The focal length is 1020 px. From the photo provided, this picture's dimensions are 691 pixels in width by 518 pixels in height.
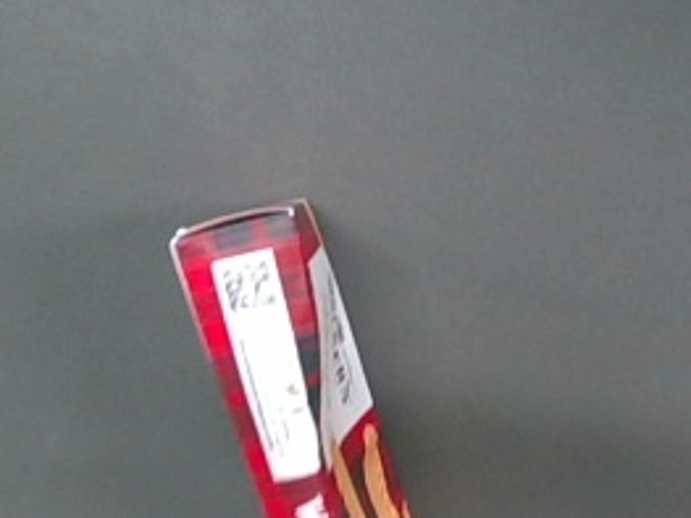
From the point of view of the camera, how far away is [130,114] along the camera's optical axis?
42.5 centimetres

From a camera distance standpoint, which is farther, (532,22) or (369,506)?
(532,22)

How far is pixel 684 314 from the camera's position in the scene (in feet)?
1.390

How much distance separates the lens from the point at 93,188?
42.8 centimetres

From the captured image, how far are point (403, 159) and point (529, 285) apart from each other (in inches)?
2.93

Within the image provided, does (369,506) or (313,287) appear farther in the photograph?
(369,506)

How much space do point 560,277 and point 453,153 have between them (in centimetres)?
6.8

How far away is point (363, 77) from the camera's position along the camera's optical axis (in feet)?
1.380

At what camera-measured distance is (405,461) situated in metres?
0.433

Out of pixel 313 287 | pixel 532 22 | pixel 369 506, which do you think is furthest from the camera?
pixel 532 22

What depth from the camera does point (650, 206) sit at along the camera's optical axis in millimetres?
421

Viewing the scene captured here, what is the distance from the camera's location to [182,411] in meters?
0.435

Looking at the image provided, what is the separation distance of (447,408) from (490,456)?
28mm

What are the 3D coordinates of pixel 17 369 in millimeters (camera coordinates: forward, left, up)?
(436, 136, -47)

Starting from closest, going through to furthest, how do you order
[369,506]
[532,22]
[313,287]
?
[313,287] → [369,506] → [532,22]

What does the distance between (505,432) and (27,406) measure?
0.203 meters

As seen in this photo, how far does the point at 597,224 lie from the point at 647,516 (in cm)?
13.1

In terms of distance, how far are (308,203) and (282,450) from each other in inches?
5.03

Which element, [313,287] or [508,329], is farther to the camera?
[508,329]

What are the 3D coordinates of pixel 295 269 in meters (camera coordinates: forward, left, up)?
(0.334, 0.016, -0.004)

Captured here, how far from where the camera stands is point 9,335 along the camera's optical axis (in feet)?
1.425

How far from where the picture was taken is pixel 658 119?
0.418 m

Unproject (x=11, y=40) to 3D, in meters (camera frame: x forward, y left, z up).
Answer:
(0.424, 0.131, 0.085)
